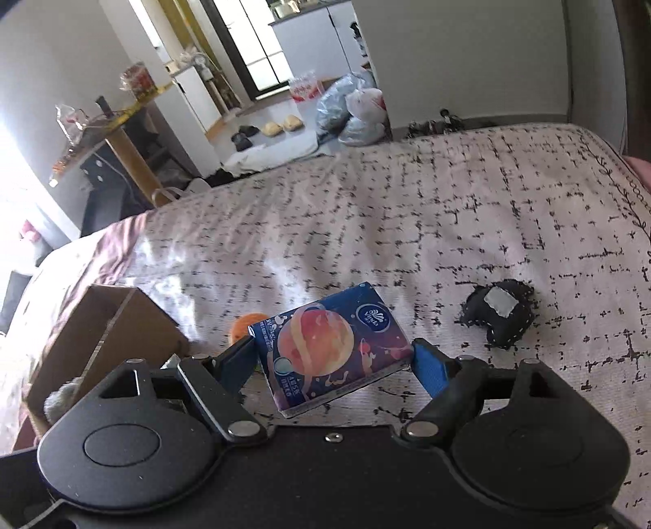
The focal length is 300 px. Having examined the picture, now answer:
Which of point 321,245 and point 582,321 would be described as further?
point 321,245

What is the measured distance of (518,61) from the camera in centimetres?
87.2

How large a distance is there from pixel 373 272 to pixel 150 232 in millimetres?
486

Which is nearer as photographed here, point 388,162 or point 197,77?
point 388,162

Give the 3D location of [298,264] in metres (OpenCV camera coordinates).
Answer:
(-0.038, -0.004, 0.319)

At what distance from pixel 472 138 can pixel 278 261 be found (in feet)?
1.012

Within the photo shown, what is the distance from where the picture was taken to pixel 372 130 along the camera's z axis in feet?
4.229

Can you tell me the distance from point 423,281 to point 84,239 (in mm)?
1016

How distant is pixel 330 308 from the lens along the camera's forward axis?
13.5cm

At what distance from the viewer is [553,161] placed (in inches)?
11.02

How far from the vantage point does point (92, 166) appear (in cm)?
104.9

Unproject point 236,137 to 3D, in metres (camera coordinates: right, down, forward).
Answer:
(-0.698, -0.922, 1.938)

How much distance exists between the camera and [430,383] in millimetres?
104

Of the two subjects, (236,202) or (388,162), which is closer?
(388,162)

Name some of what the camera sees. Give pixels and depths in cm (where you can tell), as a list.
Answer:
- black stitched pouch (501, 315): 19.3 cm
- box (102, 338)
- bedspread (407, 228): 31.0 cm
- burger plush (244, 326)
- tissue pack (330, 346): 12.2 cm

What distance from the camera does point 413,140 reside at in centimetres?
41.2

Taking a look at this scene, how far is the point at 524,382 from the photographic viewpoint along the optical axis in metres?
0.069

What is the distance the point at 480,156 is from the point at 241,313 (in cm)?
33.7
